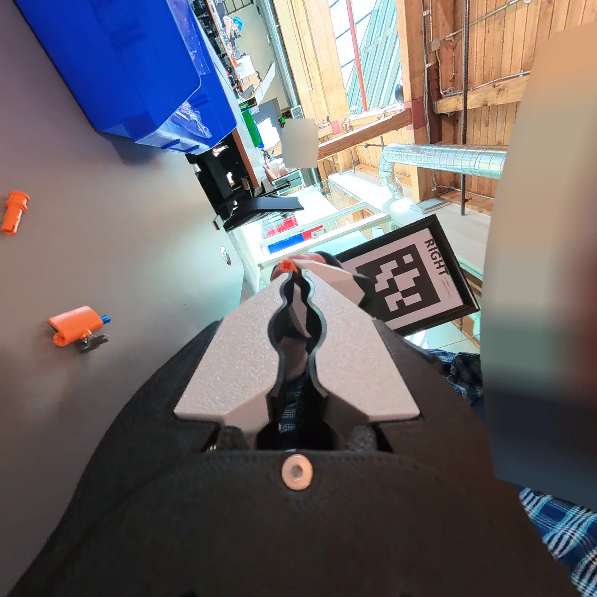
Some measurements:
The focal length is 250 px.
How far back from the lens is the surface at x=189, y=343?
Approximately 8.5 cm.

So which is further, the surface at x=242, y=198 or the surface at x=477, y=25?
Looks like the surface at x=477, y=25.

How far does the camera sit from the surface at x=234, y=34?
Its depth is about 490.2 cm.

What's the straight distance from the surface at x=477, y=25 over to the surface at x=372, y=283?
I'd say 426.0 cm.

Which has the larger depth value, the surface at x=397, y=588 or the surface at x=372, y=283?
The surface at x=372, y=283 is the more distant one.

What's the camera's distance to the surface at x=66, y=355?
Close to 13.1 cm.

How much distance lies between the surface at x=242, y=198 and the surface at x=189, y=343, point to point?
That's roughly 224.3 cm.

